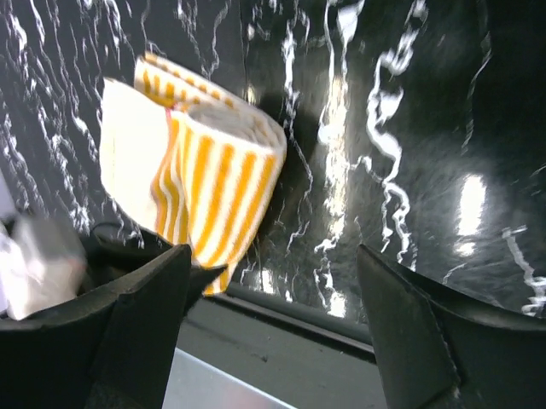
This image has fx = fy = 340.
[INFO] distance point x=447, y=139 to point x=143, y=183 (m): 0.289
[INFO] z offset point x=134, y=213 from point x=215, y=79 (m): 0.088
[INFO] front-most of point x=447, y=139, point x=143, y=183: point x=447, y=139
[INFO] depth of point x=165, y=222 (m): 0.373
[INFO] farther from camera (point x=519, y=17 vs point x=194, y=83): point x=194, y=83
[INFO] distance from point x=165, y=222 to point x=519, y=17 (m): 0.342
